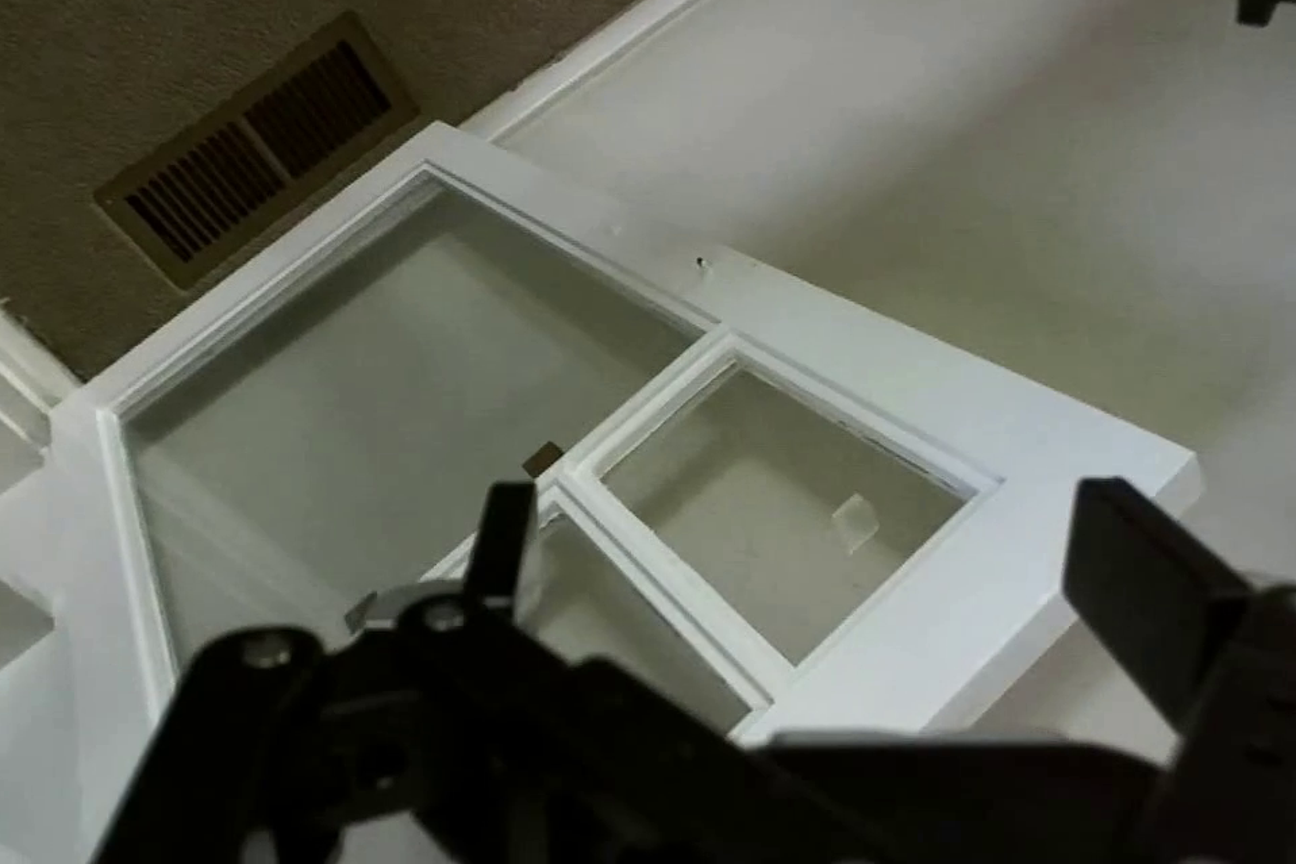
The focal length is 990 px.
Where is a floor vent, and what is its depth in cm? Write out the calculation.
Pixel: (233, 172)
Edges: (137, 242), (386, 63)
Apparent size = √((386 − 137)² + (242 − 63)²) = 307 px
True size ≈ 33.1 cm
Distance from the camera = focal length × true size / apparent size = 990 × 33.1 / 307 = 106.7 cm
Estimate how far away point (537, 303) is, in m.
0.869
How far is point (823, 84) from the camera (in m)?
0.960
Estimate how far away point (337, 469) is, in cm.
81.8
